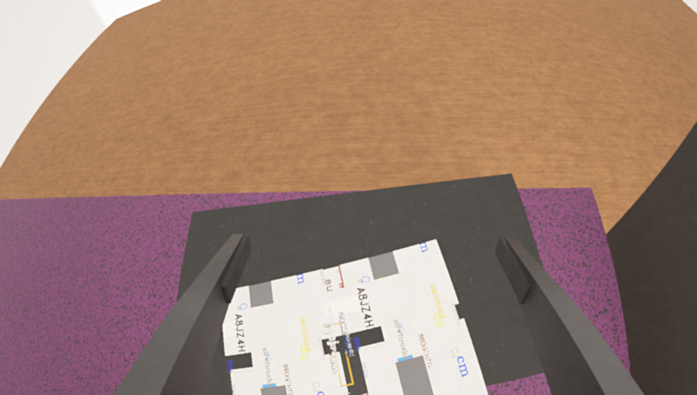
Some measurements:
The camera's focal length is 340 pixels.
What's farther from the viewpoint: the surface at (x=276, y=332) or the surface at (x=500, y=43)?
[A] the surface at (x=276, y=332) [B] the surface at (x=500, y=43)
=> [B]
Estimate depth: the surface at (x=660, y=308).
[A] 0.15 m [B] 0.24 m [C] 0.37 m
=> [C]
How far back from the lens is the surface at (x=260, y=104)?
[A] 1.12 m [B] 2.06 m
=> [B]
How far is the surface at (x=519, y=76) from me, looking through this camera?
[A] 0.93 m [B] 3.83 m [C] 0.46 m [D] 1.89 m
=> [D]
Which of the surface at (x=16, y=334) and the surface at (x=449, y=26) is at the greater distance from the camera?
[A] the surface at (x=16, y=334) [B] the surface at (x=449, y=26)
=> [B]
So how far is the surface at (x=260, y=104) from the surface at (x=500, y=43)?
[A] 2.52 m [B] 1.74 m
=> [B]
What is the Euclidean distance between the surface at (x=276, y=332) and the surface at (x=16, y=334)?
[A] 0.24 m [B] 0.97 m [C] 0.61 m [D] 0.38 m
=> [C]
